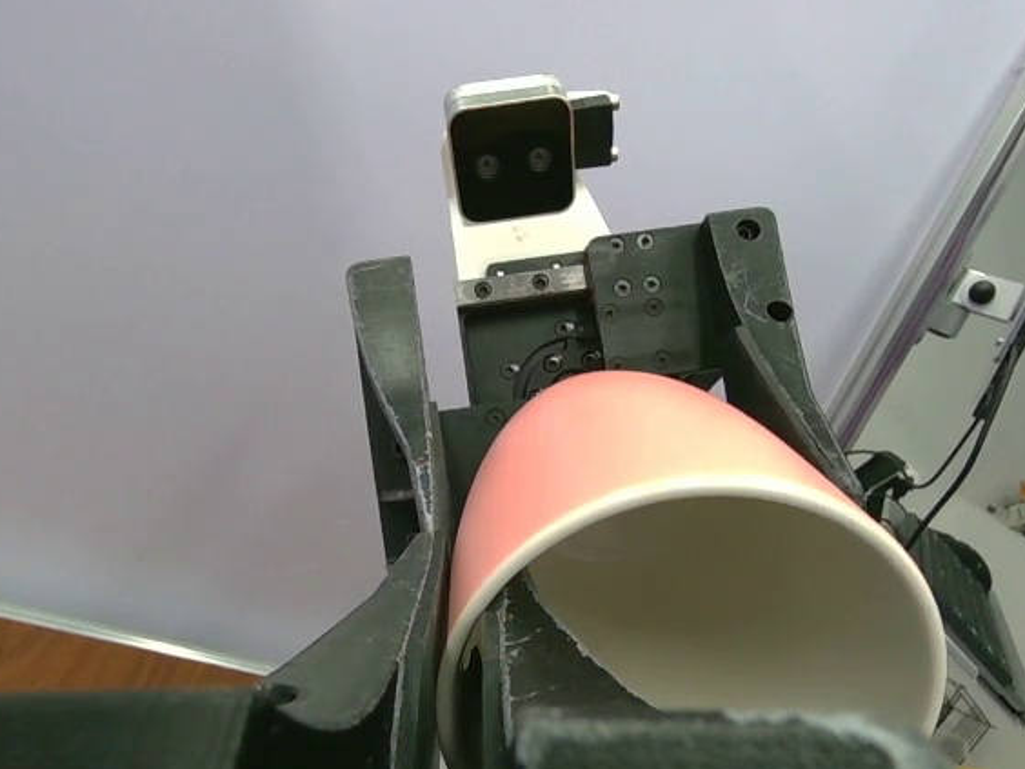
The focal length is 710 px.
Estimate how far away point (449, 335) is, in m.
0.687
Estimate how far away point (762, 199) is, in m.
0.675
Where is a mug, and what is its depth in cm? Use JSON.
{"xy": [696, 540], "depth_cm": 17.5}
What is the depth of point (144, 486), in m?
0.718
